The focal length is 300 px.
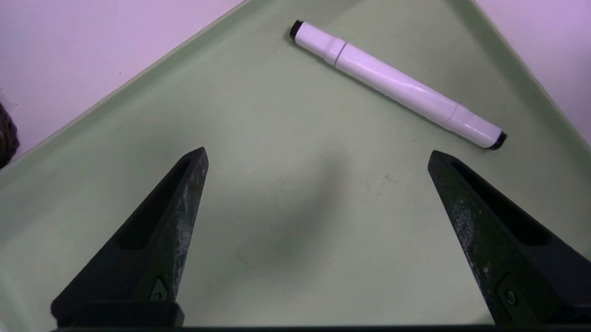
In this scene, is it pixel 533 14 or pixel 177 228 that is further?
pixel 533 14

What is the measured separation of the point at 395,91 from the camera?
18.8cm

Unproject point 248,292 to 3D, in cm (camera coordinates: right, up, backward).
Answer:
(-3.1, -8.4, -19.9)

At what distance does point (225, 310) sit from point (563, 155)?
0.799ft

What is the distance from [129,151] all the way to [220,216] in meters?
0.082

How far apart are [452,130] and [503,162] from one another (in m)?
0.042

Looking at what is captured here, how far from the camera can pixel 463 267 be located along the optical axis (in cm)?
19.0

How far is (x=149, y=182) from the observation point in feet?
0.685

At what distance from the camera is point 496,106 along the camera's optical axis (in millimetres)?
195

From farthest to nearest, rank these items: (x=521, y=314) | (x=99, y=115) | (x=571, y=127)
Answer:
(x=99, y=115) → (x=571, y=127) → (x=521, y=314)

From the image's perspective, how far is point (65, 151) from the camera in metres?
0.214

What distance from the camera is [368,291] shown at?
194 millimetres

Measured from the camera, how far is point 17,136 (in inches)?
8.70

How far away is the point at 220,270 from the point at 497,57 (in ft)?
0.766

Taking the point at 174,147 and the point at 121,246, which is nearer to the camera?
the point at 121,246

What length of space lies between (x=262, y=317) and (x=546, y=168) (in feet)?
0.688

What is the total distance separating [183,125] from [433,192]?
0.176 meters

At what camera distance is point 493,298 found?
8.2 cm

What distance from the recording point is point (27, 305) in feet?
0.687

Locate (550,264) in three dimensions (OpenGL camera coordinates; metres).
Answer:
(0.059, -0.022, -0.068)

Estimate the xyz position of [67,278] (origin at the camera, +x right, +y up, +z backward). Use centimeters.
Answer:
(-16.1, -7.8, -20.8)

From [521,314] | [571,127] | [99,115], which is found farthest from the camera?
[99,115]

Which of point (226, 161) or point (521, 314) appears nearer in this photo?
point (521, 314)
